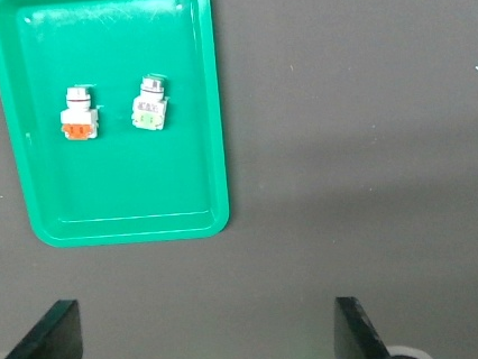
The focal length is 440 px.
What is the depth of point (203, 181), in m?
0.585
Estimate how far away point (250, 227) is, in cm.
60.4
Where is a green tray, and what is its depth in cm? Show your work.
Pixel: (129, 185)
Opposite edges: (6, 119), (217, 100)
Size in pixels = sqrt((217 - 6)^2 + (119 - 100)^2) = 212 px
Physical size: about 26.3 cm
Distance from the camera = focal length * physical size / size in pixels = 440 * 26.3 / 212 = 54.6 cm
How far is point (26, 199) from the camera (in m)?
0.565
